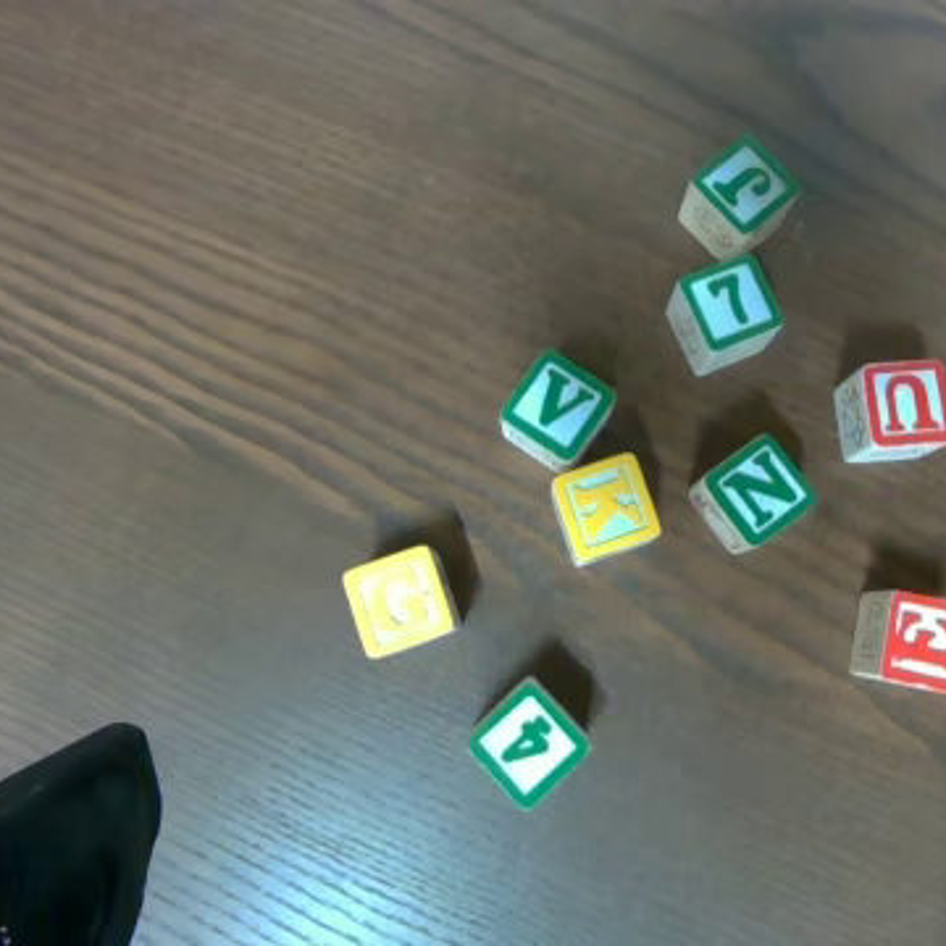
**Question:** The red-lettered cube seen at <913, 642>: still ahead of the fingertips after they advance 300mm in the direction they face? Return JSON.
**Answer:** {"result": false}

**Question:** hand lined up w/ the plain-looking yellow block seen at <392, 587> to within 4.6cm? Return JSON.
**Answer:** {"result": false}

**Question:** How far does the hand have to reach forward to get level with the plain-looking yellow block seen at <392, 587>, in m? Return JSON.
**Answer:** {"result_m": 0.166}

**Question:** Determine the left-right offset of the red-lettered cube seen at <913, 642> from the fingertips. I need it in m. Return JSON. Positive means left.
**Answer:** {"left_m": -0.118}

